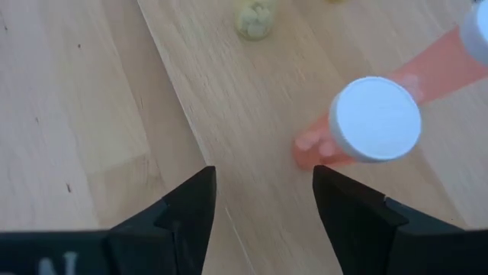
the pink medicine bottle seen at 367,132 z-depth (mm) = 68
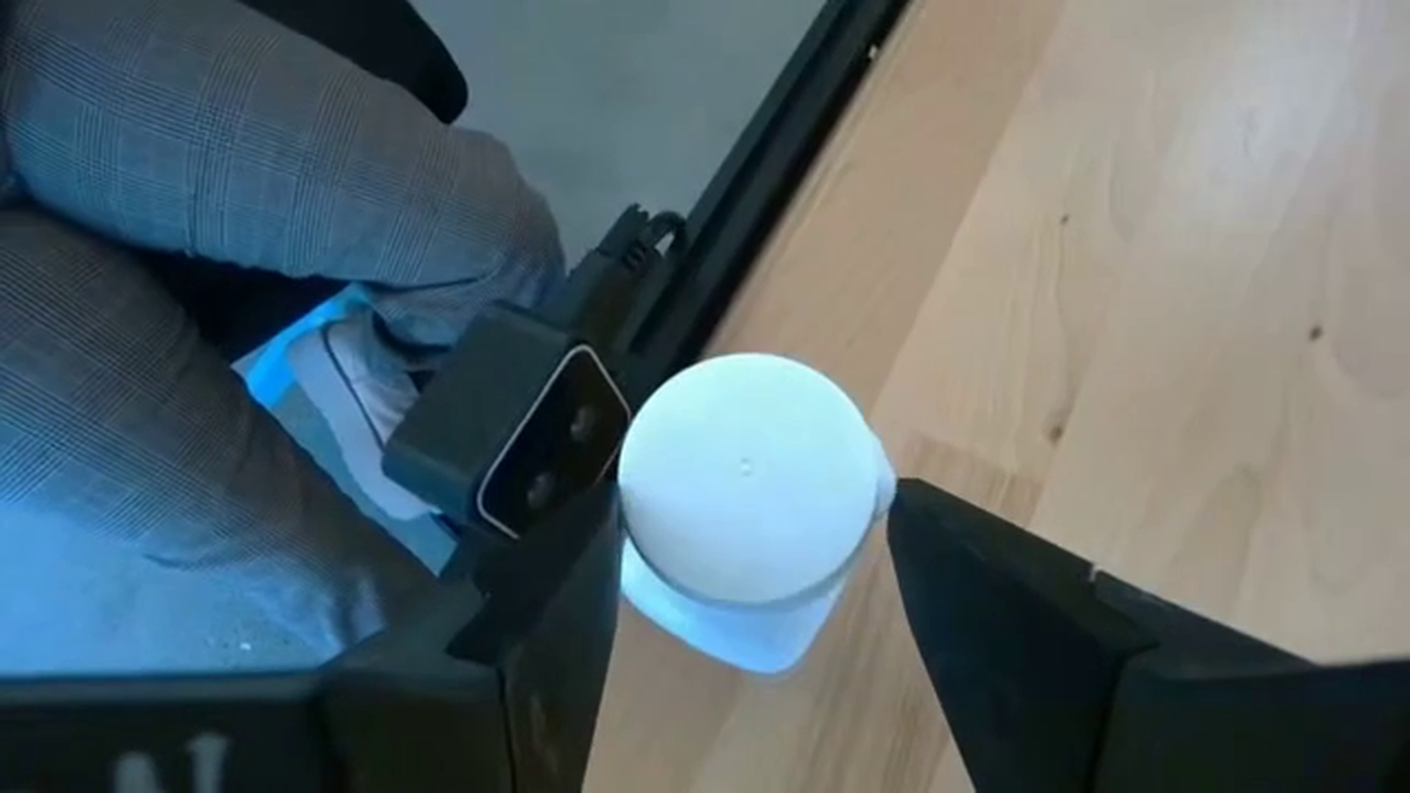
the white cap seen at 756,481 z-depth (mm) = 103
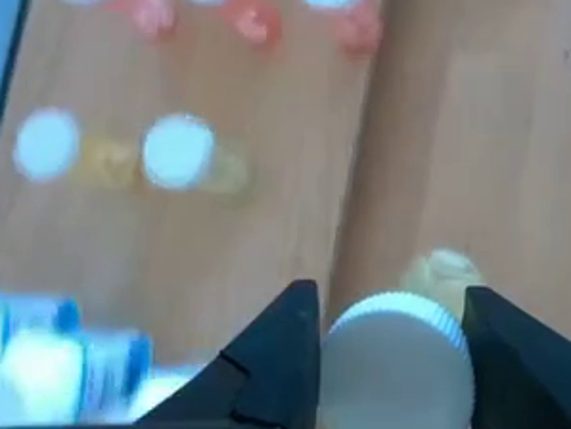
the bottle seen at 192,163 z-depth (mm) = 252
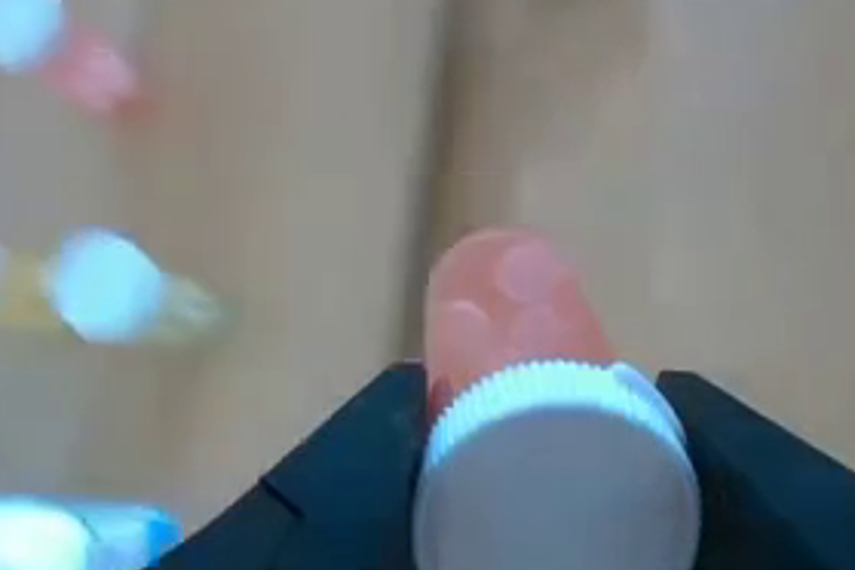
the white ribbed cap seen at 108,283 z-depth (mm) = 289
